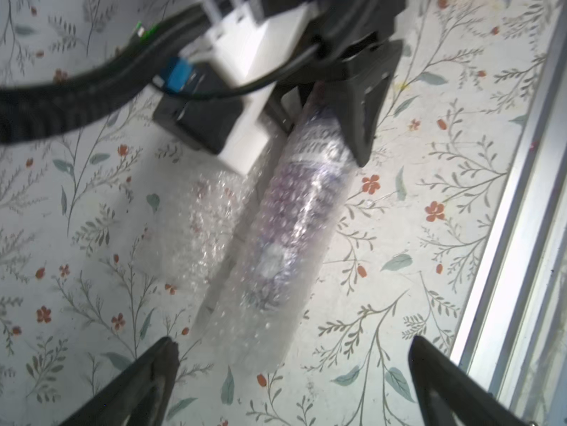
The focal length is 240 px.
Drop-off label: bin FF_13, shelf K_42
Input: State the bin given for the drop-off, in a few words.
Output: Bin FF_13
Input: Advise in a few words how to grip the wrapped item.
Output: Gently, without tearing the wrap
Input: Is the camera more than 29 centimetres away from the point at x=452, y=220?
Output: no
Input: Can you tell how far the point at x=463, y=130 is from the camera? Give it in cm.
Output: 22.2
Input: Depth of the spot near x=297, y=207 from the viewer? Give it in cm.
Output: 16.9
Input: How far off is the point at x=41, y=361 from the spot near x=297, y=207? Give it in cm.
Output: 29.5
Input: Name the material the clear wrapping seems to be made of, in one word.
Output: Plastic
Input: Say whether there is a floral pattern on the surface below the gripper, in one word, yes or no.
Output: Yes
